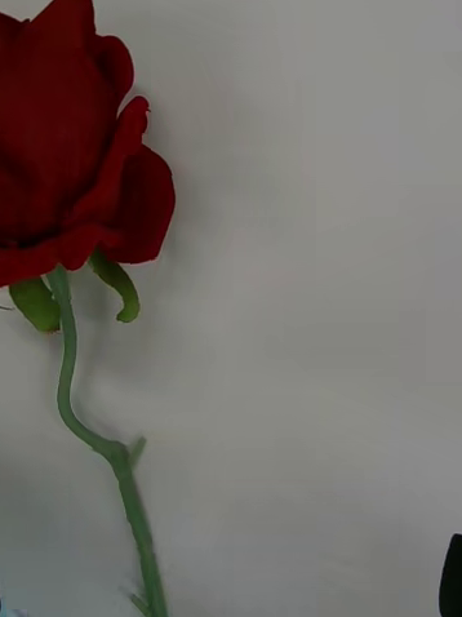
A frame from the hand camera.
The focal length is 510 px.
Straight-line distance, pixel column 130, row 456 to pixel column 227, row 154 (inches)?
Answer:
4.4 in
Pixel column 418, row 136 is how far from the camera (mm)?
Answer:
175 mm
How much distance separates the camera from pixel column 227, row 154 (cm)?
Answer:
17.4 cm
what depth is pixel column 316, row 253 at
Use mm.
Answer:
178 mm
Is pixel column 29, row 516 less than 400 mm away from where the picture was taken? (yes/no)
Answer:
yes
